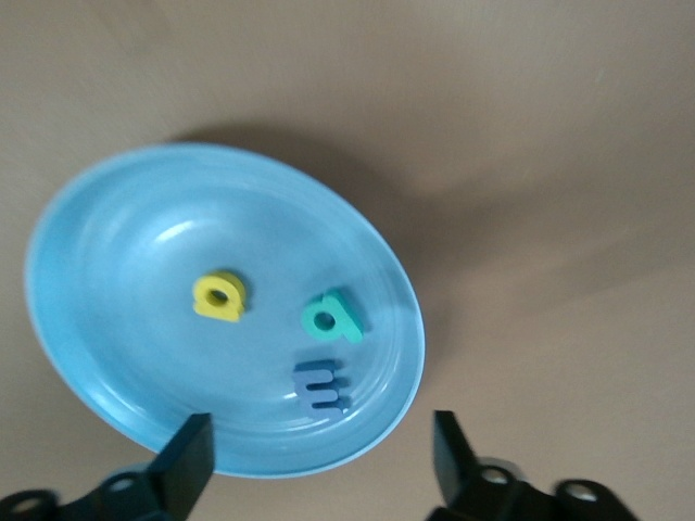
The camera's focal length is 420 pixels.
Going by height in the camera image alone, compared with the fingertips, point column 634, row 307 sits higher.
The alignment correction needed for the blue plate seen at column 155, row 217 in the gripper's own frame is 0.083m to the left and 0.082m up.
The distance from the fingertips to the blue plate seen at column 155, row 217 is 0.124m.
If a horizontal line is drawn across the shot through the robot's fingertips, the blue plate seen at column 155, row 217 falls above it.
